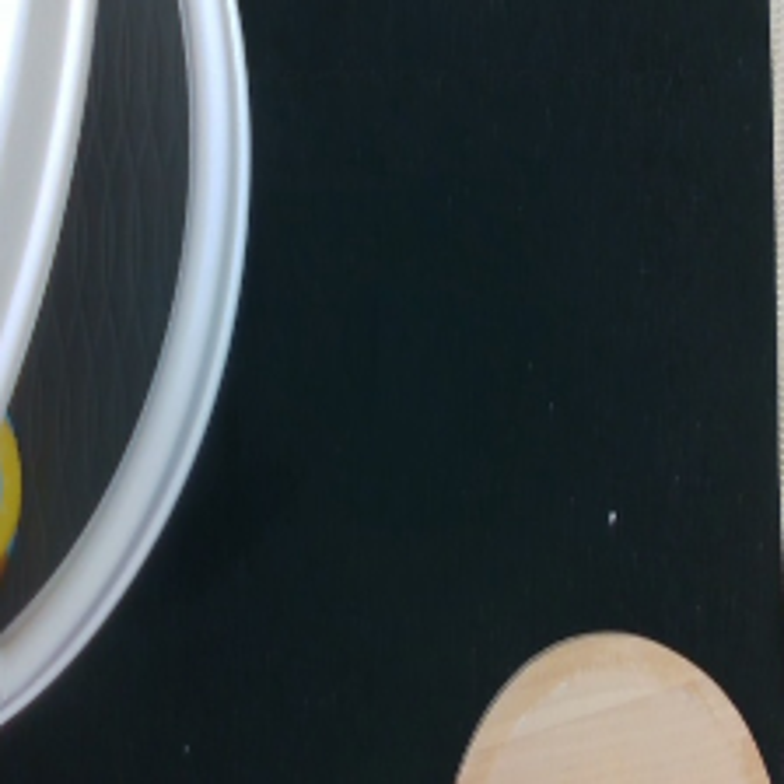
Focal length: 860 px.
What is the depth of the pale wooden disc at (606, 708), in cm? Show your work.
Actual size ≈ 9.2 cm
Endpoints: (488, 708), (736, 708)
Size in pixels = 736 − 488 = 248 px
Depth = focal length × actual size / size in pixels = 860 × 9.2 / 248 = 31.9 cm
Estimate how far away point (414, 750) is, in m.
0.323
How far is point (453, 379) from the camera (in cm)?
32.9
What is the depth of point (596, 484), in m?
0.328
